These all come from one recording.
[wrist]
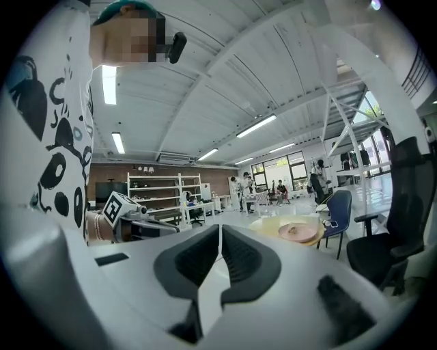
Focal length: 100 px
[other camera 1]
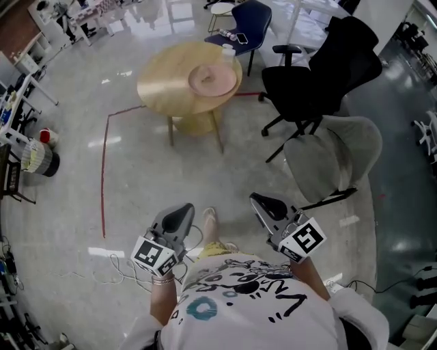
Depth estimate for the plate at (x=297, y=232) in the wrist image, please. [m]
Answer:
0.52 m
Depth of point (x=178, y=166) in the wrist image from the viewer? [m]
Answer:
5.10 m
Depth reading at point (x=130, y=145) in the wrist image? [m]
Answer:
2.97 m
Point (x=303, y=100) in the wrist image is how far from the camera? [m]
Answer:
1.78 m
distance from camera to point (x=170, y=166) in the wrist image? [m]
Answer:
4.84 m
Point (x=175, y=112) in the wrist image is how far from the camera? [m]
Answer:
2.12 m
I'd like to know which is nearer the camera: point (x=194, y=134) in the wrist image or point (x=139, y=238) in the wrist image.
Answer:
point (x=139, y=238) in the wrist image
